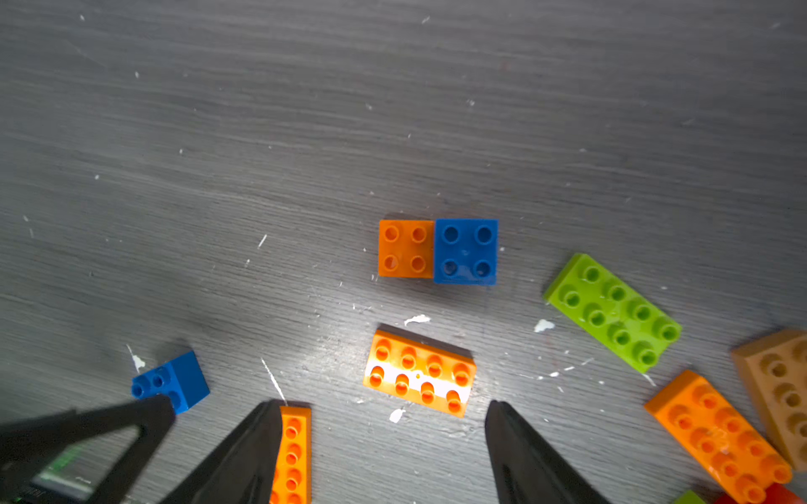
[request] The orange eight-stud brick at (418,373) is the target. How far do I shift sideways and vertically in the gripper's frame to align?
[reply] Right by 1.5 centimeters, then down by 4.8 centimeters
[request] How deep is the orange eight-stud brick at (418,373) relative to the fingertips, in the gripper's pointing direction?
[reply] About 5.9 centimeters
